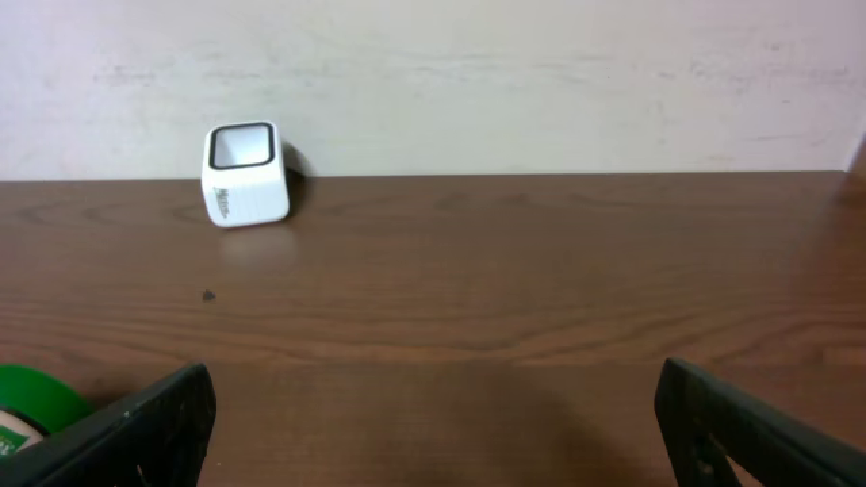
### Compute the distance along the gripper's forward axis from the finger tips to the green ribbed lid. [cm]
~10.2 cm

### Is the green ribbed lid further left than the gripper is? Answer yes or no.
Yes

